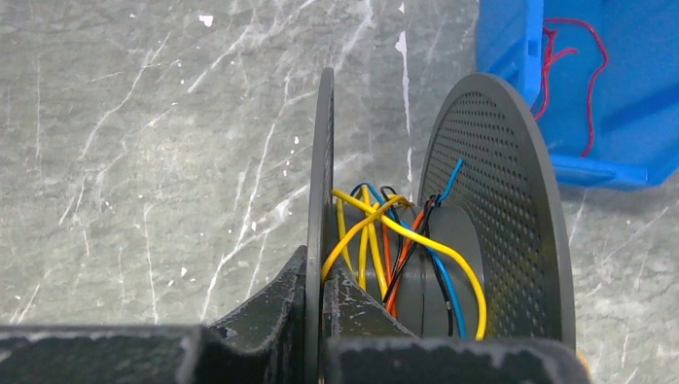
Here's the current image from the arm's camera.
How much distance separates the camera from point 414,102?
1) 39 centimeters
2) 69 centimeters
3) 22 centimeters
1
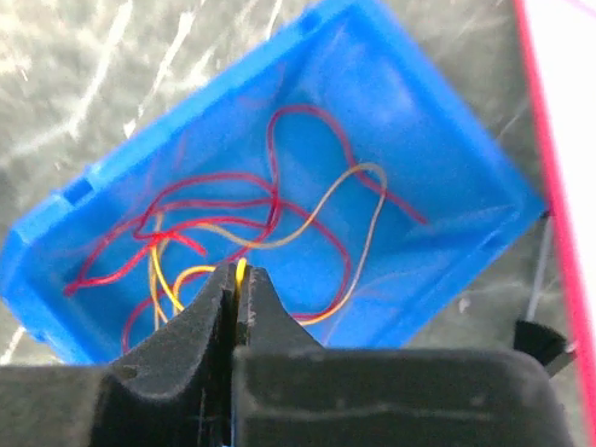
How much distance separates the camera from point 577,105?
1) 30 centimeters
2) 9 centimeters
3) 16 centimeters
1
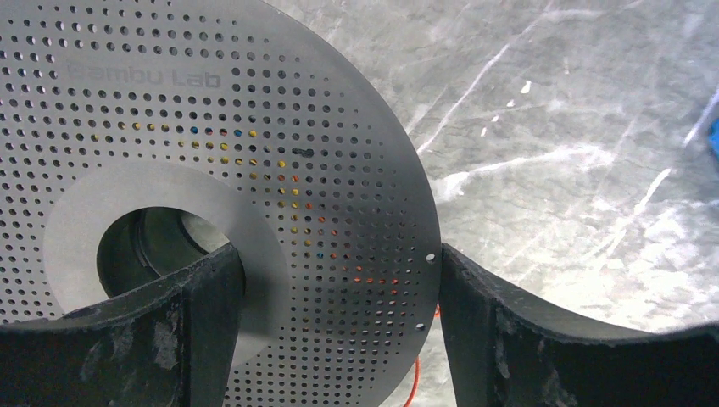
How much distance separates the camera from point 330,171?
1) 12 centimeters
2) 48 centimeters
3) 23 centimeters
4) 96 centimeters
1
